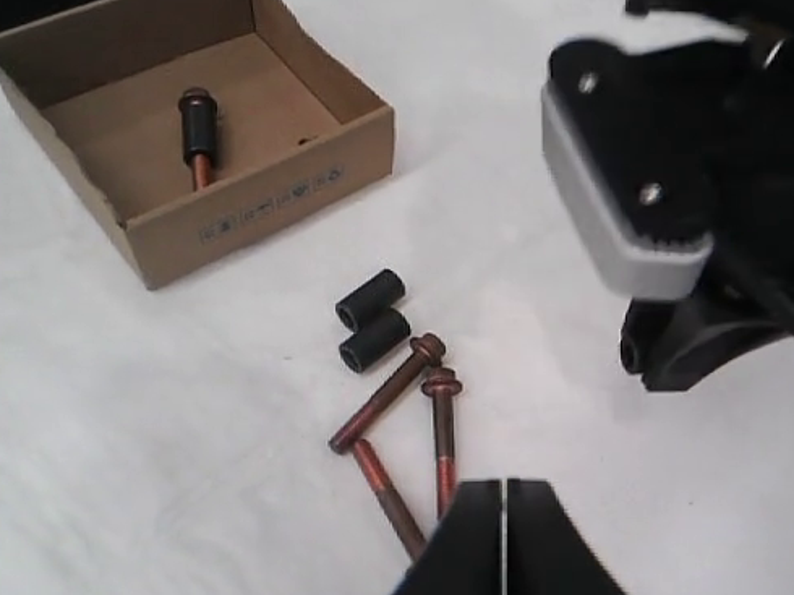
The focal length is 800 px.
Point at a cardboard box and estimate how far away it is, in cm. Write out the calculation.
Pixel: (258, 182)
Edge pixels: (59, 171), (314, 39)
Span in pixels = √((314 − 59)² + (171 − 39)²) = 287 px
Physical span ≈ 15.4 cm
Distance from the camera = focal length × physical span / span in pixels = 800 × 15.4 / 287 = 42.9 cm
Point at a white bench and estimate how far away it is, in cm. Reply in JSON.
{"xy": [153, 522], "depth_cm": 34.5}
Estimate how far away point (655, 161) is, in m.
0.183
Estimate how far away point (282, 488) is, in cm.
36.1
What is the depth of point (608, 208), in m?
0.174
